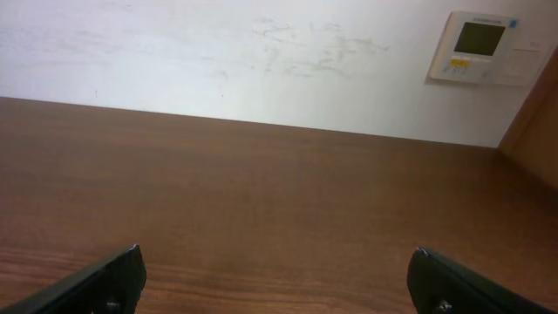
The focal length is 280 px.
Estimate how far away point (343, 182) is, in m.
0.455
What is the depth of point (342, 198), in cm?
41.9
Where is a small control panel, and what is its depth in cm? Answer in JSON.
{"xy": [479, 48], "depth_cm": 54.2}
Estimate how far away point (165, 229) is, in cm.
32.5
